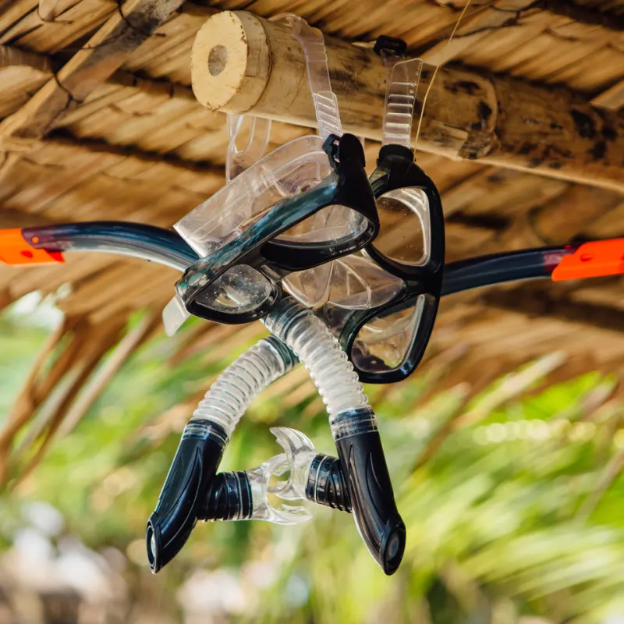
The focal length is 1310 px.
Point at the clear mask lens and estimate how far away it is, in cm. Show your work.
Pixel: (327, 226)
Endpoints: (276, 237), (367, 219)
Span in the image = sqrt((367 - 276)^2 + (237 - 219)^2) = 93 px
Real span ≈ 6.8 cm
Depth = focal length * real span / span in the image = 1310 * 6.8 / 93 = 95.8 cm
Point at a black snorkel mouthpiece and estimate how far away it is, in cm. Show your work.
Pixel: (370, 487)
Endpoints: (349, 410), (393, 572)
Span in the image = sqrt((393 - 349)^2 + (572 - 410)^2) = 168 px
Real span ≈ 12.1 cm
Depth = focal length * real span / span in the image = 1310 * 12.1 / 168 = 94.4 cm
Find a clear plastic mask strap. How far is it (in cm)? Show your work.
Pixel: (318, 76)
Endpoints: (301, 18), (334, 133)
Span in the image = sqrt((334 - 301)^2 + (133 - 18)^2) = 120 px
Real span ≈ 9.0 cm
Depth = focal length * real span / span in the image = 1310 * 9.0 / 120 = 98.2 cm
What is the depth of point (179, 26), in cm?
118.6
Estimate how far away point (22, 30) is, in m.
1.194
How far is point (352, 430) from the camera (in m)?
0.948
